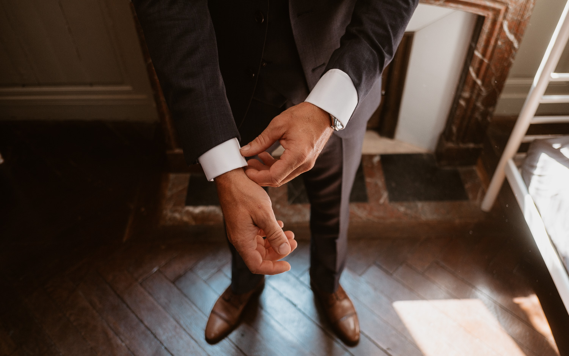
Which is closest to the camera between the brown leather dress shoe at 227,312 and the french cuff at 335,95? Tell me briefly. -> The french cuff is nearer.
From this vantage point, how far off is the spot at pixel 280,125? Tell me briefly. -> Estimated at 70.0 cm.
Q: distance between the brown leather dress shoe at 227,312 and the french cuff at 335,95? Tell me briefly. -> Just about 72.0 cm.
Is the separation between the spot at pixel 479,167 and the camera under 70 cm? -> No.
The spot at pixel 133,81 or the spot at pixel 234,216: which one is nearer the camera? Tell me briefly. -> The spot at pixel 234,216 sits closer.
